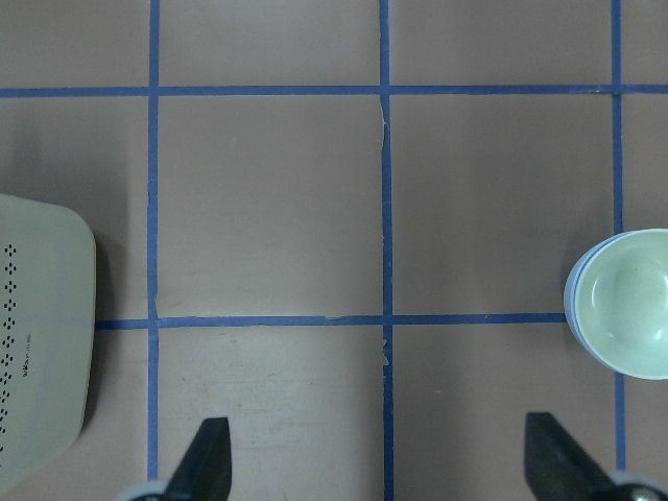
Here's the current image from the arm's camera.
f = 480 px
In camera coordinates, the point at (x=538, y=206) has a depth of twenty inches.
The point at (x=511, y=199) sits twenty inches from the camera.
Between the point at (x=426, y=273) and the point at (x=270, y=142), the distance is eight inches.
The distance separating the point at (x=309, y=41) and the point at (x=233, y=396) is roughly fifteen inches.
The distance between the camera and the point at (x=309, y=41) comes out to twenty inches.
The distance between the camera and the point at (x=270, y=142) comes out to twenty inches.
